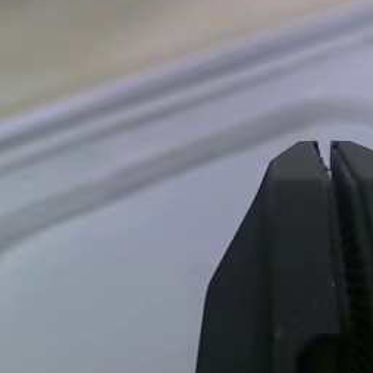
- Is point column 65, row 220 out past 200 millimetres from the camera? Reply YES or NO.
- NO.
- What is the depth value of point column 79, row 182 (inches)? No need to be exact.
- 5 inches.
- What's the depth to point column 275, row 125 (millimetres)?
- 138 millimetres.
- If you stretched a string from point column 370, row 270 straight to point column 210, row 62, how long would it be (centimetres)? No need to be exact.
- 10 centimetres.
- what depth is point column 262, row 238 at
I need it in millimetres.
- 69 millimetres.
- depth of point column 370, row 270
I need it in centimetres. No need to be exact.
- 6 centimetres.
